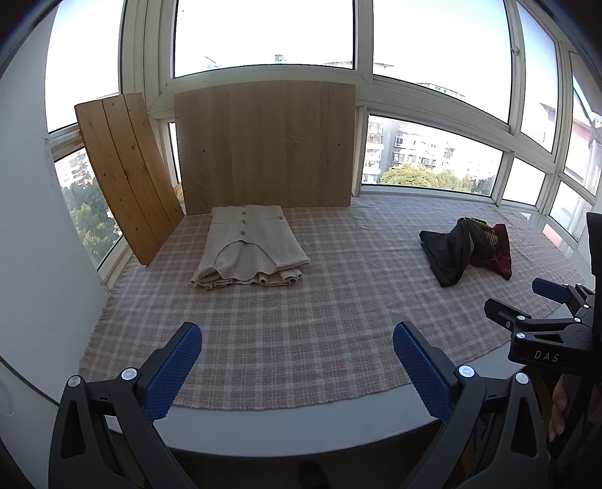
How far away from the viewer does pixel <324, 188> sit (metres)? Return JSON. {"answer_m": 0.700}
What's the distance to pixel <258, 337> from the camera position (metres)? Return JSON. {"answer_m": 0.360}
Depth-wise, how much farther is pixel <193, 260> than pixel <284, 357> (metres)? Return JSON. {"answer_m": 0.177}
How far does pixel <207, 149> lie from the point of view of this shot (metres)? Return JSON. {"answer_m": 0.595}
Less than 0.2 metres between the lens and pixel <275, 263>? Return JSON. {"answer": false}
